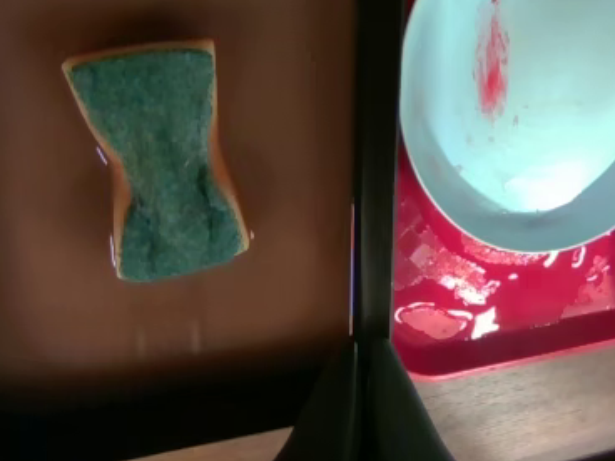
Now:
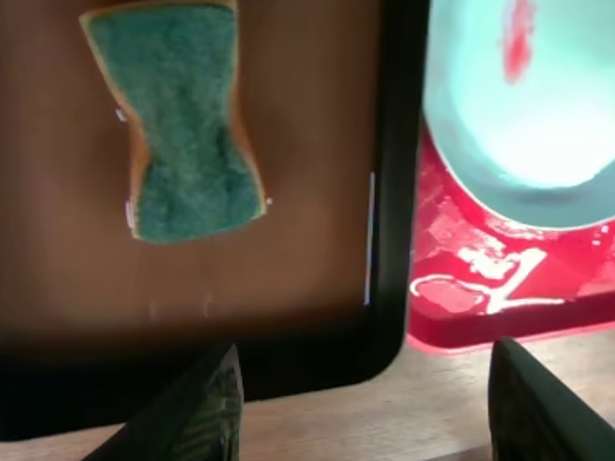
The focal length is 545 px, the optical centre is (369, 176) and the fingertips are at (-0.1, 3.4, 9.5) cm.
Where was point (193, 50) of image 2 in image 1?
[172, 94]
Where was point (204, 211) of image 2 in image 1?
[187, 249]
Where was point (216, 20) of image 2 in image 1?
[194, 64]
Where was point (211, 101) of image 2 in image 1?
[191, 141]
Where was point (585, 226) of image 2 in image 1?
[565, 249]
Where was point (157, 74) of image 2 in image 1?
[138, 118]
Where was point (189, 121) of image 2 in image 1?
[170, 162]
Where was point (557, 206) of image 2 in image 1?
[536, 230]
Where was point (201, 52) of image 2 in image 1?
[180, 95]
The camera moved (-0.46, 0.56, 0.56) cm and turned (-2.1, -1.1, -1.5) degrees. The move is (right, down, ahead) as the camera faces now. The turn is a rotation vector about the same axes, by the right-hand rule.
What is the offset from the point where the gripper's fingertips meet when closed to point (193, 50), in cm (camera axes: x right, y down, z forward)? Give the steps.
In image 1: (172, 94)
Lens distortion: small
With the camera's turn undone = (172, 94) rotated by (2.1, 1.1, 1.5) degrees = (185, 69)
Shift in y = 69 - 50 = 19 px
Pixels from centre = 69 - 176 = -107 px
Depth = (focal length · move down - pixels from centre · move ahead) / shift = (545 · 0.56 - (-107) · 0.56) / 19 = (305.2 - (-59.92)) / 19 = 365.12 / 19 = 19.2 cm
Right of the camera = (x - centre x) · depth / focal length = (193 - 369) · 19.2 / 545 = -6.2 cm
Down from the camera = (y - centre y) · depth / focal length = (50 - 176) · 19.2 / 545 = -4.4 cm
Offset = (right, down, depth) - fingertips = (-6.2, -4.4, 19.2) - (-0.1, 3.4, 9.5) = (-6.1, -7.8, 9.7) cm
Would closing now pinch that exact spot? no
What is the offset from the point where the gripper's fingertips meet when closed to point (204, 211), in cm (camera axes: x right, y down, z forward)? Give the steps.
In image 1: (187, 249)
Lens distortion: small
With the camera's turn undone = (187, 249) rotated by (2.1, 1.1, 1.5) degrees = (198, 224)
Shift in y = 224 - 211 = 13 px
Pixels from centre = 224 - 176 = 48 px
Depth = (focal length · move down - pixels from centre · move ahead) / shift = (545 · 0.56 - 48 · 0.56) / 13 = (305.2 - 26.88) / 13 = 278.32 / 13 = 21.4 cm
Right of the camera = (x - centre x) · depth / focal length = (204 - 369) · 21.4 / 545 = -6.5 cm
Down from the camera = (y - centre y) · depth / focal length = (211 - 176) · 21.4 / 545 = 1.4 cm
Offset = (right, down, depth) - fingertips = (-6.5, 1.4, 21.4) - (-0.1, 3.4, 9.5) = (-6.4, -2.0, 11.9) cm
Would closing now pinch that exact spot? no
